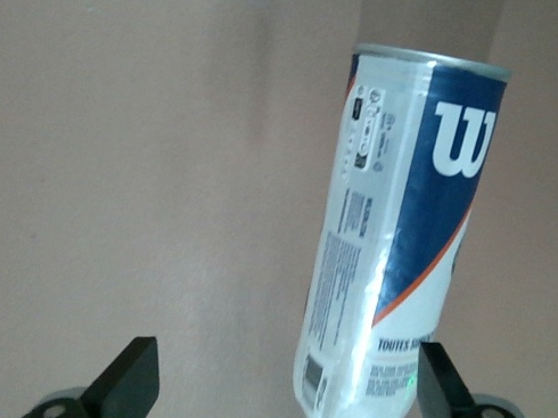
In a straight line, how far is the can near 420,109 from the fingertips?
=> 11.6cm
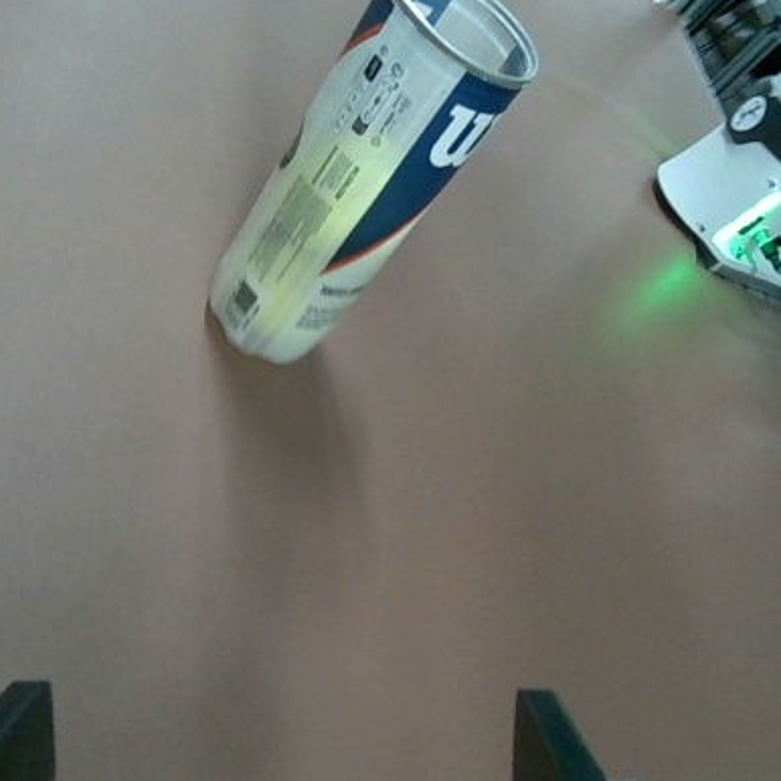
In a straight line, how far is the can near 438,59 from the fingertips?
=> 25.8cm
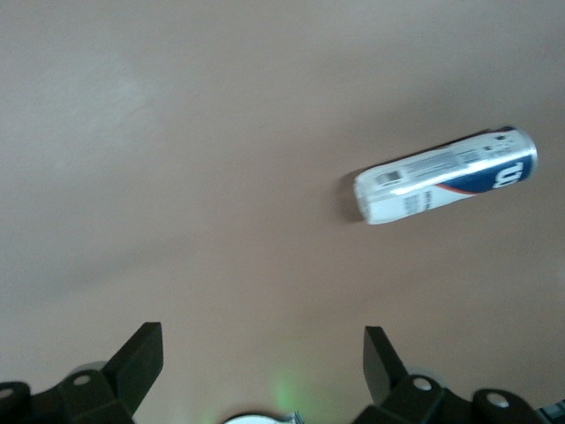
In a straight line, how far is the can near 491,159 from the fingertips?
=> 38.7cm
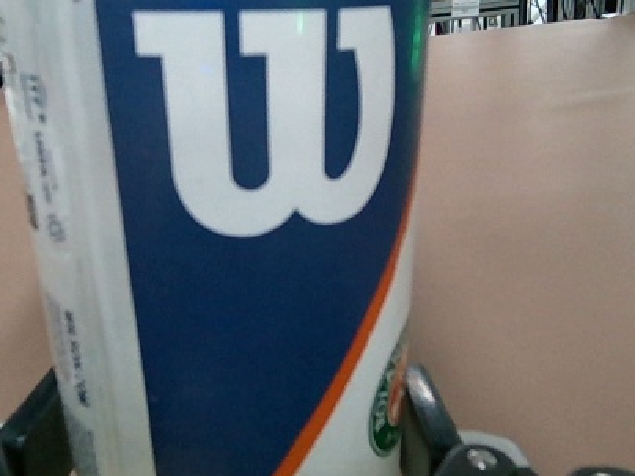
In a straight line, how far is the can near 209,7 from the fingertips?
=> 11.9cm
